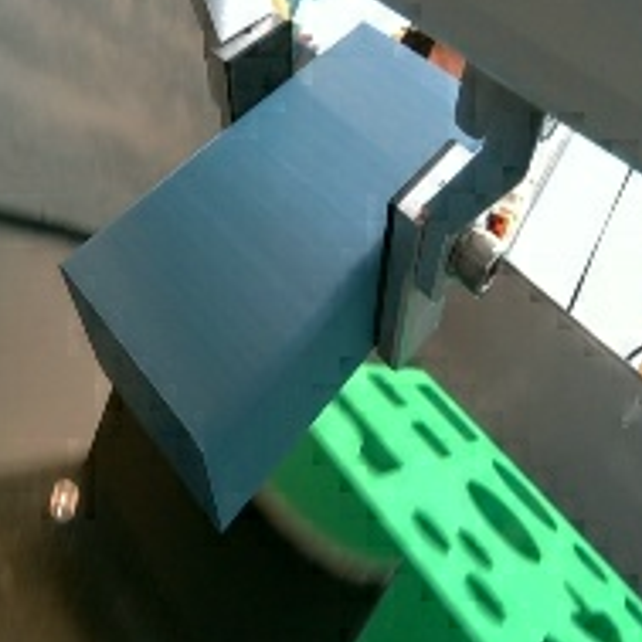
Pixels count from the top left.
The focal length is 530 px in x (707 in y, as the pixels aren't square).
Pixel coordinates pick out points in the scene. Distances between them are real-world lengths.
The spot at pixel (280, 568) and the spot at pixel (402, 348) are 73 millimetres apart.
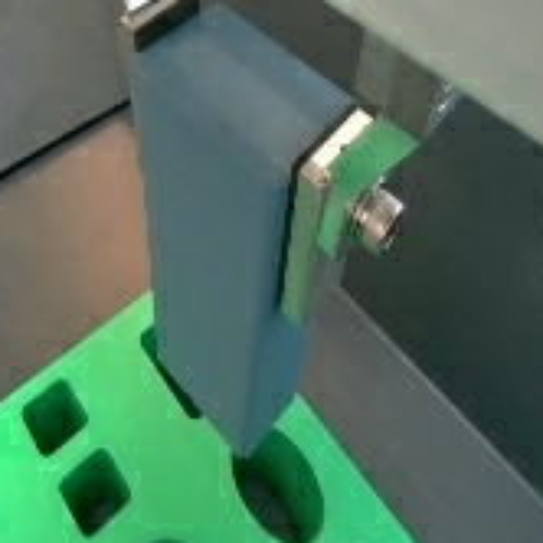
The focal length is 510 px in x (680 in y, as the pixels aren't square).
The spot at pixel (439, 505) and the spot at pixel (462, 263) are 114 millimetres apart.
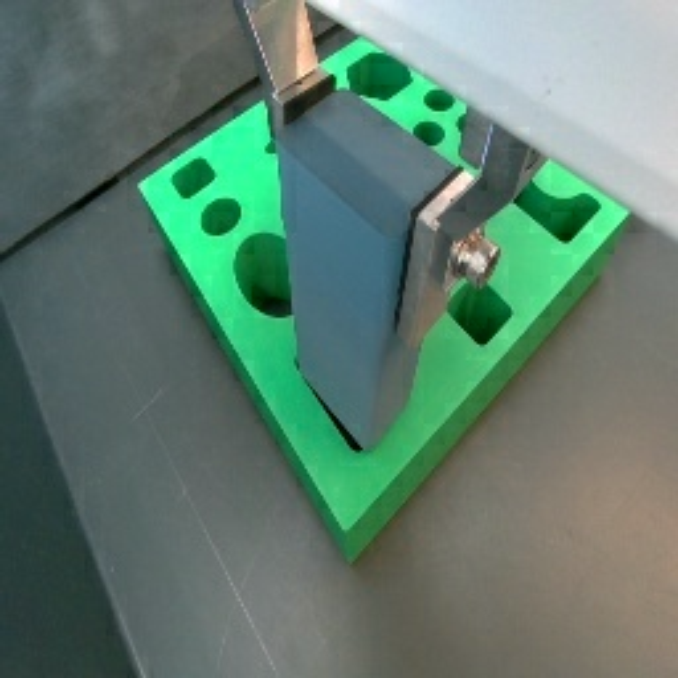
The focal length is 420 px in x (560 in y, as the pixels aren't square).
The spot at pixel (284, 274) and the spot at pixel (250, 112) are 107 millimetres apart.
